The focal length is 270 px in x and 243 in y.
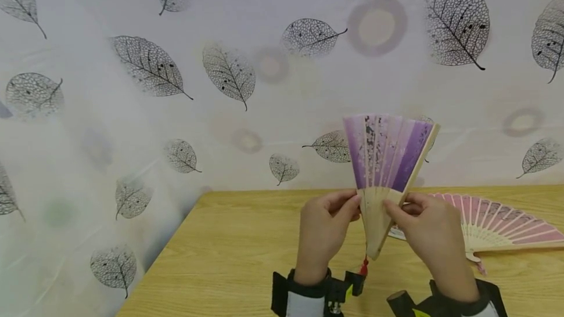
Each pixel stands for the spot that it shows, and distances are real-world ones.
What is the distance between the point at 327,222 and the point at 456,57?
408mm

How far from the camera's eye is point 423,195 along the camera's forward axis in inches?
12.42

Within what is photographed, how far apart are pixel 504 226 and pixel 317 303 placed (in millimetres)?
458

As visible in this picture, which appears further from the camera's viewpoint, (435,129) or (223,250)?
(223,250)

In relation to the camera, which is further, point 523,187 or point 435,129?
point 523,187

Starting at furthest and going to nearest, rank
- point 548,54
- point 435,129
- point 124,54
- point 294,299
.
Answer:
point 124,54 → point 548,54 → point 435,129 → point 294,299

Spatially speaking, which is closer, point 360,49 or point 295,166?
point 360,49

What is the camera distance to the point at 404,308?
0.30 meters

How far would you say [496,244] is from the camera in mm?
469

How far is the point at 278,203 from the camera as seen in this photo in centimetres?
71.1

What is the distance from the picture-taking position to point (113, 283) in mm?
535

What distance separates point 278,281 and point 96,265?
1.238 ft

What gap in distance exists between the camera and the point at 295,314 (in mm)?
290

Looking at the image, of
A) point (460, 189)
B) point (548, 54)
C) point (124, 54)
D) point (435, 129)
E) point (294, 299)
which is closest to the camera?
point (294, 299)

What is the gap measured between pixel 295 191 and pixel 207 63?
0.40 meters

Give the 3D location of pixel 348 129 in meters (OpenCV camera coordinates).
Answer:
(0.082, -0.039, 0.330)

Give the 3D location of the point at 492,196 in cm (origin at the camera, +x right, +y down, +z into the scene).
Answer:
(48.3, 9.7, 58.8)

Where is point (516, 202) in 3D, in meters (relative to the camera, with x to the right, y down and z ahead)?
(0.518, 0.107, 0.560)

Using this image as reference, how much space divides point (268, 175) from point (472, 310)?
1.780 feet

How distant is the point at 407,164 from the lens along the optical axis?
0.34 m

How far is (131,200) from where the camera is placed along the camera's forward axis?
63.2 centimetres

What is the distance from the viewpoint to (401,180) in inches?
13.57

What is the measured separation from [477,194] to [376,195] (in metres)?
0.42
